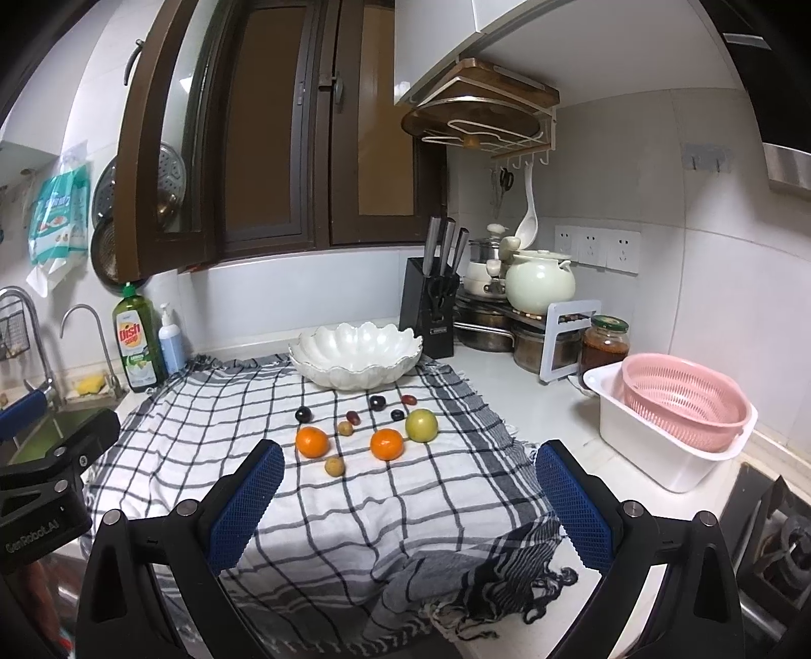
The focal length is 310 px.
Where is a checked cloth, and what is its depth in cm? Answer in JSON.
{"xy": [355, 517], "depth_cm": 30.5}
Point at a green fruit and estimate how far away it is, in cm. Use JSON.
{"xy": [421, 426], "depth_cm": 43.0}
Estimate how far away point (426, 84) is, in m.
0.53
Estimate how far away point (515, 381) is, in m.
0.62
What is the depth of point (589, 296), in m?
0.66
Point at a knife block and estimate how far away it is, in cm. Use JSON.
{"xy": [427, 309], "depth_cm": 69.9}
